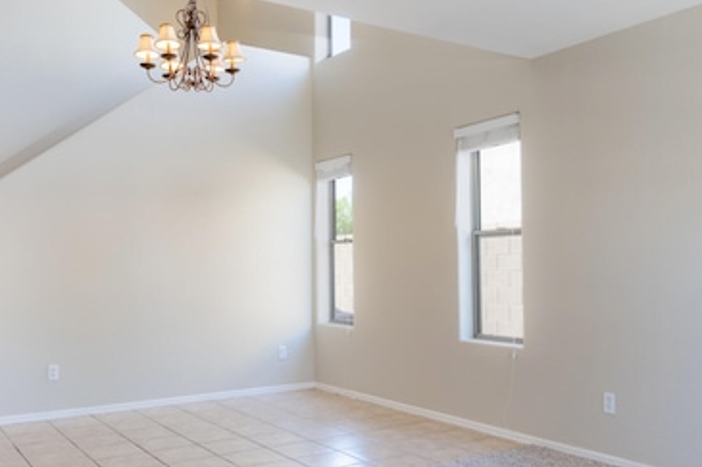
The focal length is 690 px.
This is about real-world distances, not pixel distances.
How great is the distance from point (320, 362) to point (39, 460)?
116 inches

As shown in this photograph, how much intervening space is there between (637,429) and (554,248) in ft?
3.95

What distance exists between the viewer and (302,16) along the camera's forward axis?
7.57 m

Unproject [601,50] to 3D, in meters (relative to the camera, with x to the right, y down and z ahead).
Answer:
(1.53, -1.11, 4.20)

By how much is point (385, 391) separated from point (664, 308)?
2.72m

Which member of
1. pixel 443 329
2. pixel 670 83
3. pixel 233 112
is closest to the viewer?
pixel 670 83

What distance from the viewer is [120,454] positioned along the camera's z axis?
4.47 metres

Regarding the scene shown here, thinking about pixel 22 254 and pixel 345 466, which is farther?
pixel 22 254

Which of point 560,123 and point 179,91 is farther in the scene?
point 179,91

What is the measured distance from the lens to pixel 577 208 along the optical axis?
14.2 feet

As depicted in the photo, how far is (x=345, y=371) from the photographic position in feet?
21.1

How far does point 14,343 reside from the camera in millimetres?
5429

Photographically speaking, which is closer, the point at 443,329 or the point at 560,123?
the point at 560,123

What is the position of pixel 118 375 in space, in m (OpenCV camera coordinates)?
(-1.98, 1.21, 5.85)

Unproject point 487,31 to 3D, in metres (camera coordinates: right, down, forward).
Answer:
(0.81, -1.19, 4.07)

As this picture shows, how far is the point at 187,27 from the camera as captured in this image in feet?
17.6

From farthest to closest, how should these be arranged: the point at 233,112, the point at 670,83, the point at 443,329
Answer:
the point at 233,112
the point at 443,329
the point at 670,83

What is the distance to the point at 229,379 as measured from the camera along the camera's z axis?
636 cm

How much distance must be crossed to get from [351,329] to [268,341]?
84 centimetres

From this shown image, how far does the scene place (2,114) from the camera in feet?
20.4

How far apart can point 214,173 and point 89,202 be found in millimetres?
1142

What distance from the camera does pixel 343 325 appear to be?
6.55 metres

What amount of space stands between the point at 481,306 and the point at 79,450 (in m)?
3.00
